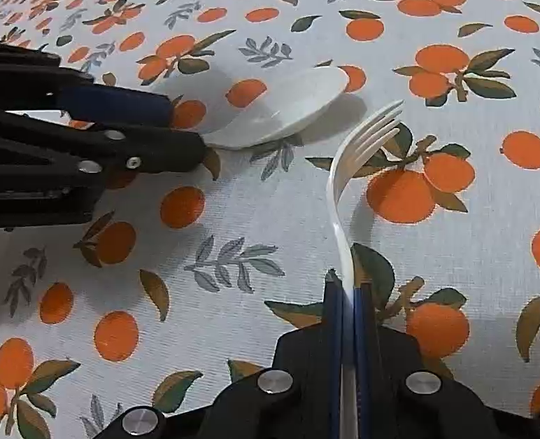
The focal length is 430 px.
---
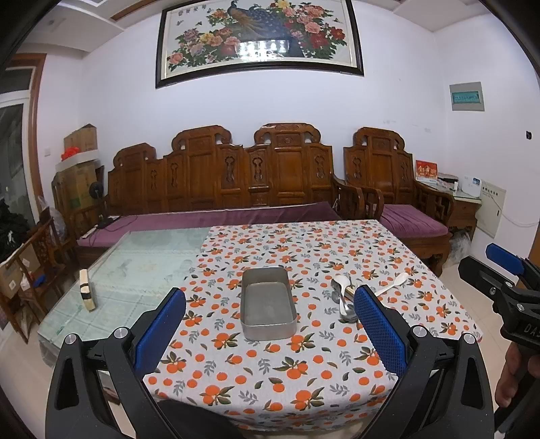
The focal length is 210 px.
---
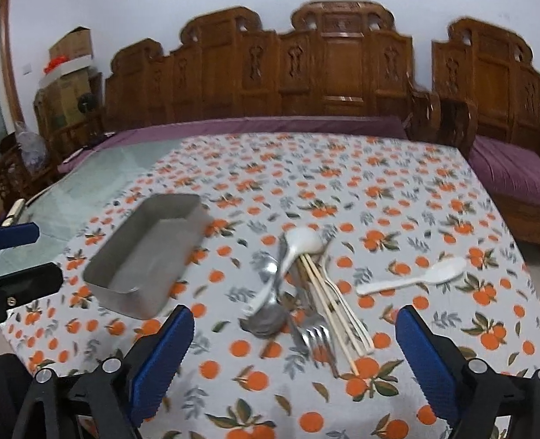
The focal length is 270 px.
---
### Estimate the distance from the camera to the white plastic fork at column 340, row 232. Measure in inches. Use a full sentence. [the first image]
The camera is separated from the white plastic fork at column 340, row 232 by 5.5 inches.

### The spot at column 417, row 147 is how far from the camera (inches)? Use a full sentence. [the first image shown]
In camera coordinates, the spot at column 417, row 147 has a depth of 6.7 inches.

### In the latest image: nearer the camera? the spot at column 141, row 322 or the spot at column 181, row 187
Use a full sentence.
Of the spot at column 141, row 322 and the spot at column 181, row 187, the lower depth value goes to the spot at column 141, row 322.

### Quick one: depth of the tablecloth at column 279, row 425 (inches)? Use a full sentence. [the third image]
Looking through the camera, the tablecloth at column 279, row 425 is about 7.6 inches away.

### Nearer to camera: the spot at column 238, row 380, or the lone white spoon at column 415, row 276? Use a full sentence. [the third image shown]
Comparing the spot at column 238, row 380 and the lone white spoon at column 415, row 276, the smaller distance from the camera belongs to the spot at column 238, row 380.

